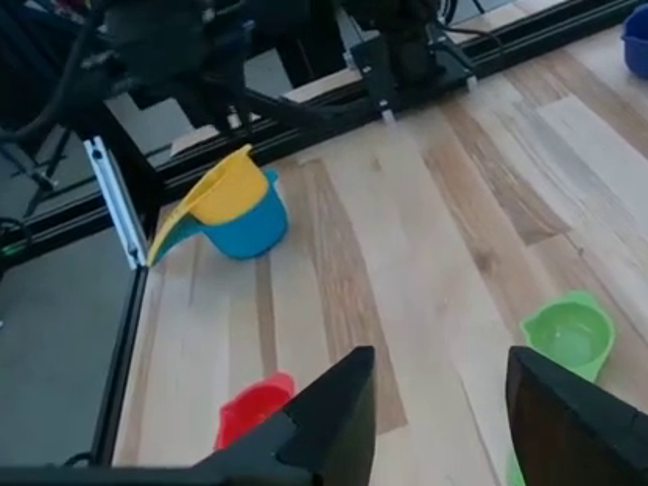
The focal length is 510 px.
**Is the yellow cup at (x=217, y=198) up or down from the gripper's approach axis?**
Down.

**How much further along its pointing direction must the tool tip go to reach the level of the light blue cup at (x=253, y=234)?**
0.373 m.

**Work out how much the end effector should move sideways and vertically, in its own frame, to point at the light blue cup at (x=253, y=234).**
Left: 0.151 m / down: 0.069 m.

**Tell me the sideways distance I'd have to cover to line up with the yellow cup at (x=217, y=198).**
Left: 0.177 m.

